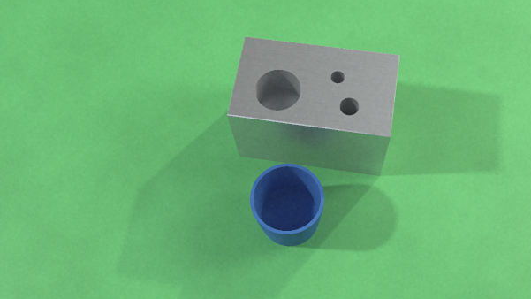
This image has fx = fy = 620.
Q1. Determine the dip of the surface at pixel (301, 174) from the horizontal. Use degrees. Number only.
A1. 86

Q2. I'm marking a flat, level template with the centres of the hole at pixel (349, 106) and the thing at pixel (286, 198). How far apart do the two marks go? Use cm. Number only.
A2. 6

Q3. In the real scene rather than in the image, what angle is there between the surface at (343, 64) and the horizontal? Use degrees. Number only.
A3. 0

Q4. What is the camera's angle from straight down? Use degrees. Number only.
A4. 23

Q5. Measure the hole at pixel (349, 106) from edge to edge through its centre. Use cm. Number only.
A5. 1

